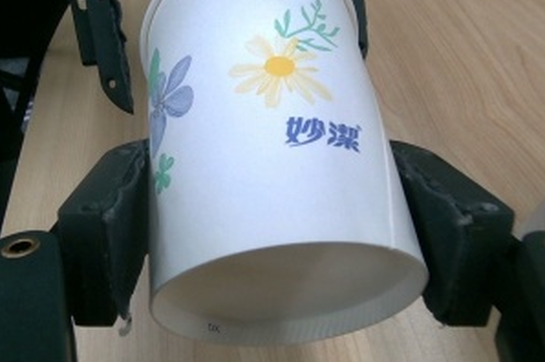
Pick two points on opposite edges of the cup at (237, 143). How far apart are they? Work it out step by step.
Actual size ≈ 4.9 cm
Endpoints: (151, 147), (387, 137)
Size in the image = sqrt((387 - 151)^2 + (147 - 137)^2) = 236 px
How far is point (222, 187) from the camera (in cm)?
6.9
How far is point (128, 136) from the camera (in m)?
0.279
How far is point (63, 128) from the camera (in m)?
0.297
